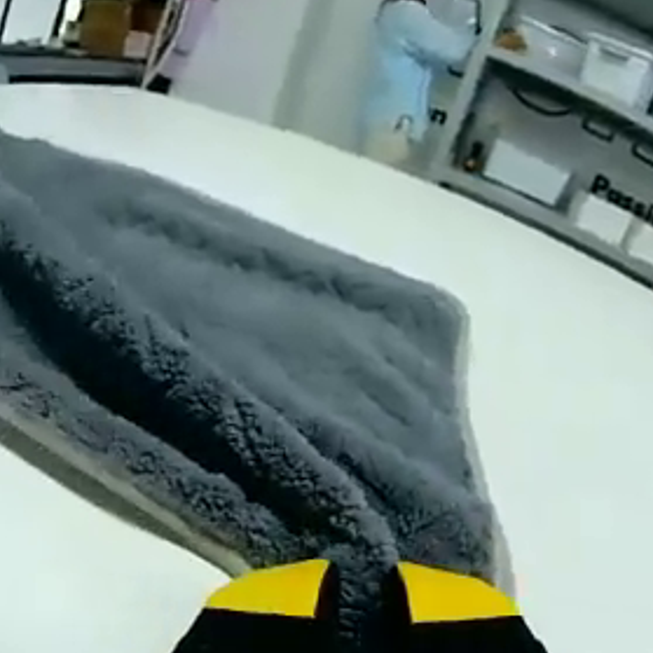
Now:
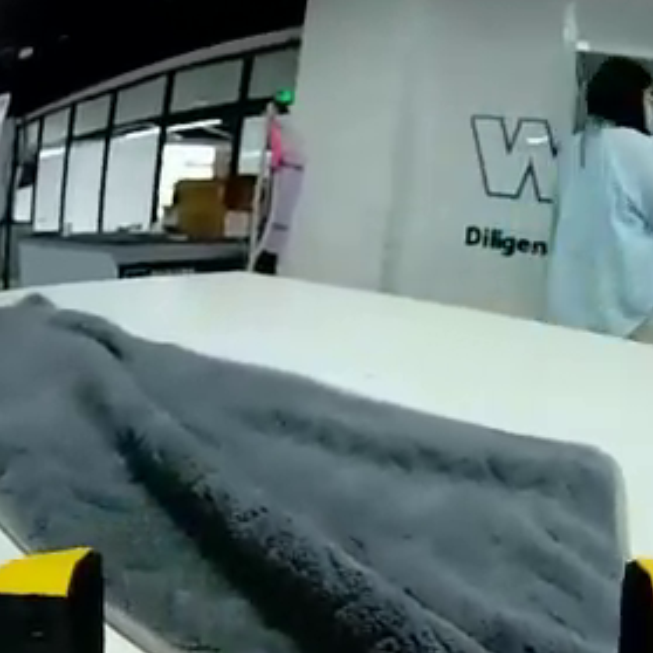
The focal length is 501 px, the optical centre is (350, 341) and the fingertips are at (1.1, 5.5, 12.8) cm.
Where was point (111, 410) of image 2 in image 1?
out of view
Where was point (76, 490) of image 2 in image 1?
out of view
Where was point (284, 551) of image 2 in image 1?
[105, 324]
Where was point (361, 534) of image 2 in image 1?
[191, 323]
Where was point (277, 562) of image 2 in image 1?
[98, 335]
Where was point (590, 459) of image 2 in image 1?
[441, 301]
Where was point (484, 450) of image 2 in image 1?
[330, 268]
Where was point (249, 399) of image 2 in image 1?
[103, 191]
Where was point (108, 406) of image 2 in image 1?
out of view
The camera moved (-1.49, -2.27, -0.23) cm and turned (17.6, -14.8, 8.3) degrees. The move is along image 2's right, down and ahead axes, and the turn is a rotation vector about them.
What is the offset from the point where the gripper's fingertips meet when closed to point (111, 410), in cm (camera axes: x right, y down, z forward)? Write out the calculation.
Match in image 1: out of view, so can't triangulate
Depth ≈ 25.7 cm
Right of the camera ≈ -13.5 cm
Down from the camera ≈ 3.9 cm
Offset = (right, down, depth) - fingertips = (-13.5, 3.9, 25.7) - (1.1, 5.5, 12.8) = (-14.6, -1.6, 12.9) cm
Would closing now pinch that exact spot? no
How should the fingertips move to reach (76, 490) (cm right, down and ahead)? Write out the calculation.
Match in image 1: out of view, so can't triangulate
Depth ≈ 19.6 cm
Right of the camera ≈ -12.5 cm
Down from the camera ≈ 6.8 cm
Offset = (right, down, depth) - fingertips = (-12.5, 6.8, 19.6) - (1.1, 5.5, 12.8) = (-13.6, 1.3, 6.8) cm
Would closing now pinch that exact spot? no
